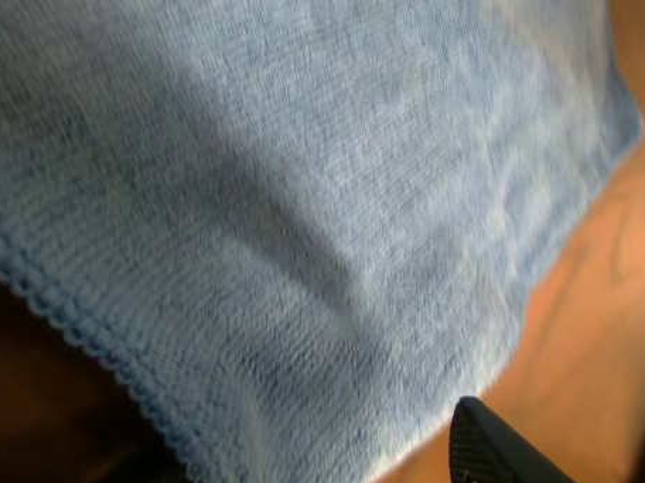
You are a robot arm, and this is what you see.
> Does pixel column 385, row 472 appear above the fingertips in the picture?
No.
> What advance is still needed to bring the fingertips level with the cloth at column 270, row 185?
Looks like 0.024m.
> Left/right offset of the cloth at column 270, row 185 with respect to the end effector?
0.014m to the left, more or less.
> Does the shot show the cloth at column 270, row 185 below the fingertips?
No.
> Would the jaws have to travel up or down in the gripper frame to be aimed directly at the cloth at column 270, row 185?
The gripper should go up.
